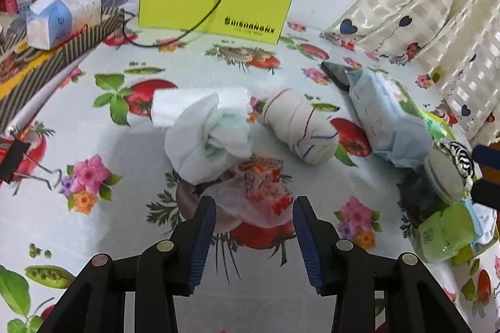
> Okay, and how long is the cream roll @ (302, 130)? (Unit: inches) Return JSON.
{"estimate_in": 3.3}
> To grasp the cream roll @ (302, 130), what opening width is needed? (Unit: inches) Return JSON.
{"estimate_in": 1.7}
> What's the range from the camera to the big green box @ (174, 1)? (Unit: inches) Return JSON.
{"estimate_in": 12.5}
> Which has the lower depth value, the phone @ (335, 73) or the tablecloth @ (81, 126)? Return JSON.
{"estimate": "tablecloth"}
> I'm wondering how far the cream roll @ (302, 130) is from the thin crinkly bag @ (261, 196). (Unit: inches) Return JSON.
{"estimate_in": 2.7}
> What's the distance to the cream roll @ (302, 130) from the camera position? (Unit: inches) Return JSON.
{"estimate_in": 7.8}
